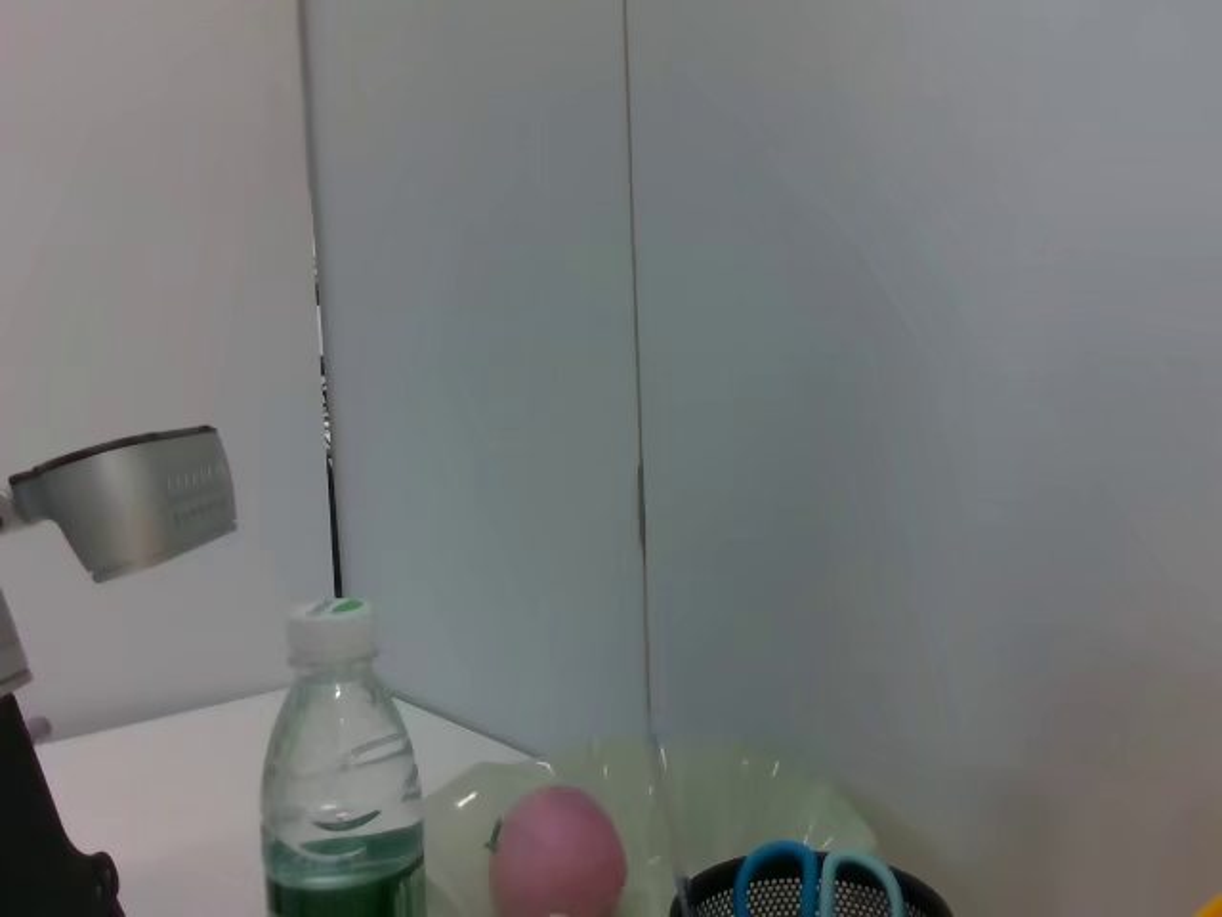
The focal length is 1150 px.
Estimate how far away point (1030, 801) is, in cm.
48.9
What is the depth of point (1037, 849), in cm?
48.9
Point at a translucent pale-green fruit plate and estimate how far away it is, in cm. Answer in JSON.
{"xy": [764, 812], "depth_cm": 58.4}
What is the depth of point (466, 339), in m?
0.787
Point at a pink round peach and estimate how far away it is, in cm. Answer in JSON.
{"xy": [556, 853], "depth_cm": 52.5}
